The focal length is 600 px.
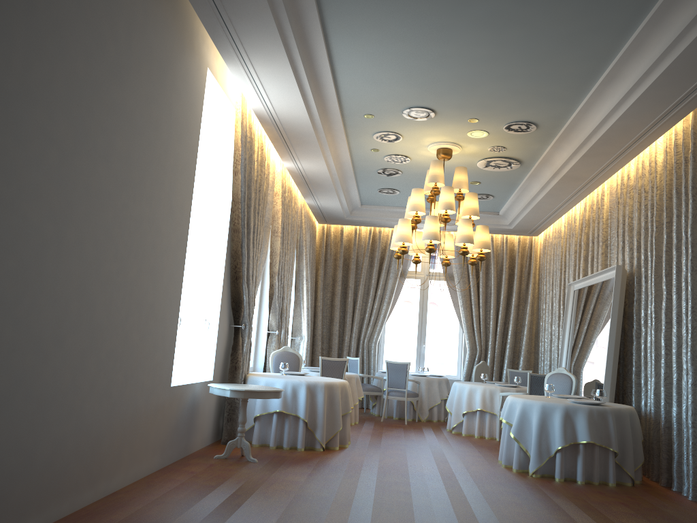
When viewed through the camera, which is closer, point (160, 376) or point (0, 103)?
point (0, 103)

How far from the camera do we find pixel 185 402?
6.29 meters

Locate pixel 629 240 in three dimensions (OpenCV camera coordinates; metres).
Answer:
(3.88, -0.29, 8.34)

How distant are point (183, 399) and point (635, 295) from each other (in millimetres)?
5836

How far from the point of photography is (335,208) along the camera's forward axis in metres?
12.3

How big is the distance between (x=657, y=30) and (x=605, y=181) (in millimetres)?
4033

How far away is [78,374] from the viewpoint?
411cm

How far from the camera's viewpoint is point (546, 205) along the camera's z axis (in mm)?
10794

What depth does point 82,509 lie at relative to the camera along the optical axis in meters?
4.24

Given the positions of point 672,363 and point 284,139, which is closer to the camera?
point 672,363

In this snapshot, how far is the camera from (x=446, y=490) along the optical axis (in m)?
5.72

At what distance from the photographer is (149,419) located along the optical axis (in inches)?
212

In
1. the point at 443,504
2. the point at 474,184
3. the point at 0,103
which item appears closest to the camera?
the point at 0,103

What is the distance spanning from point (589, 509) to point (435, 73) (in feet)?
15.2

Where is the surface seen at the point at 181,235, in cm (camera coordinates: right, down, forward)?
(-163, -25, 587)

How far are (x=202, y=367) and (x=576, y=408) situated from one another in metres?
4.34

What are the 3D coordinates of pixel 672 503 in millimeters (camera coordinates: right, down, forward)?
(3175, 2368, 5908)

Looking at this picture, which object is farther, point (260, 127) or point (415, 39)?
point (260, 127)

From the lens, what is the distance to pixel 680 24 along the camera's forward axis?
5.13 metres

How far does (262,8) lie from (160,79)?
3.46 ft

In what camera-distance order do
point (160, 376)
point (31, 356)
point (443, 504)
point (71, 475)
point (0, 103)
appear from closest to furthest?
1. point (0, 103)
2. point (31, 356)
3. point (71, 475)
4. point (443, 504)
5. point (160, 376)

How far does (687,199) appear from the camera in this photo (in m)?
6.78

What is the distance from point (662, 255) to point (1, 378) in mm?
7125
